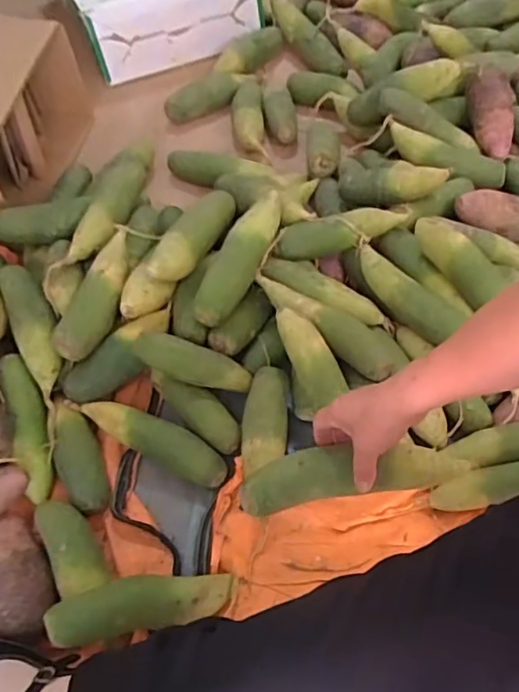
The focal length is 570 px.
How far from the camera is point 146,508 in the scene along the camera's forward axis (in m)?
0.779

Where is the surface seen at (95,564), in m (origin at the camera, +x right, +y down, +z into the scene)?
(-0.195, 0.267, 0.690)

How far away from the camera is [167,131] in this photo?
1345 millimetres

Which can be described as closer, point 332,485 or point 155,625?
point 332,485

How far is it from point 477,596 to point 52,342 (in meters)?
0.661

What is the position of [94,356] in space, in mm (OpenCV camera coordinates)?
(-217, 25, 833)

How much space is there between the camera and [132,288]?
0.848 m

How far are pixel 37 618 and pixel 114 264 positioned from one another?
468mm

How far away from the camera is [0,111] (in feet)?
3.343

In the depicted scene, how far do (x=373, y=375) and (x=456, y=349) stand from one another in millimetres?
353

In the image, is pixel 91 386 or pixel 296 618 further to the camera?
pixel 91 386

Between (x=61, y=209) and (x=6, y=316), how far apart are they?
19.8 centimetres

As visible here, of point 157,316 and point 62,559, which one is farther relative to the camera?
point 157,316

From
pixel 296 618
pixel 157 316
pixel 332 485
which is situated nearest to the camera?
pixel 296 618

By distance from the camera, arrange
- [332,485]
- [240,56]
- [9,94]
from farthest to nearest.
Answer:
[240,56] → [9,94] → [332,485]

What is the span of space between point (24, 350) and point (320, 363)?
0.393 meters

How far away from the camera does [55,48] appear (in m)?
1.191

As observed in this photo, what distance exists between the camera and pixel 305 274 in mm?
886

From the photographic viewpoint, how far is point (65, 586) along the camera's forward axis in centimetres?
66.6

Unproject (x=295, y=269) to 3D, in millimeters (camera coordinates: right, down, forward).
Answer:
(60, -106, 888)

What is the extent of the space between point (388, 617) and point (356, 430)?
22.7 cm

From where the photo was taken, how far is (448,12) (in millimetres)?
1405

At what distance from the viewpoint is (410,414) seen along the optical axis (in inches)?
18.90
